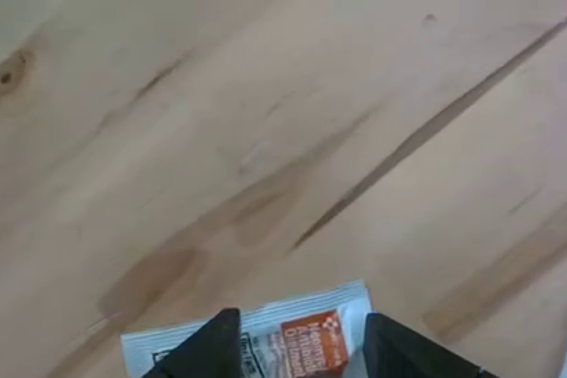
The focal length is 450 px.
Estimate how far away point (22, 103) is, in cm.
11.8
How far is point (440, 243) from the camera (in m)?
0.111
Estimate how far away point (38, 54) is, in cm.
11.7
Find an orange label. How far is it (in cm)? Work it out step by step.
Pixel: (311, 334)
Edge pixels: (307, 317), (320, 375)
Apparent size = sqrt((320 - 307)^2 + (375 - 317)^2) = 59 px
Physical size ≈ 1.5 cm
Depth = focal length * physical size / apparent size = 450 * 1.5 / 59 = 11.4 cm
